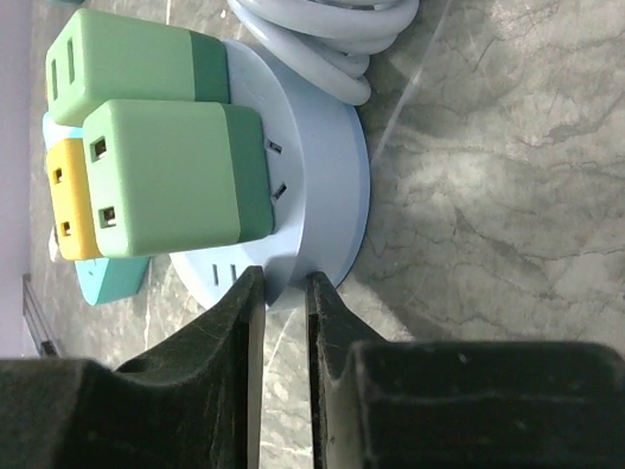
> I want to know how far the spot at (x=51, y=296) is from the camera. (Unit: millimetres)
roughly 591 millimetres
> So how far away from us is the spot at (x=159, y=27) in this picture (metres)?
roughly 0.135 metres
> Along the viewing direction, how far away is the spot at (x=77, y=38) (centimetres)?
roughly 12.4 centimetres
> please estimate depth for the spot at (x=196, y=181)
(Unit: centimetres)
roughly 12.5 centimetres
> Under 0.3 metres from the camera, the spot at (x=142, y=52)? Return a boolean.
true
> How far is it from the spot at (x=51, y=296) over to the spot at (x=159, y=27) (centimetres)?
roughly 55.8 centimetres
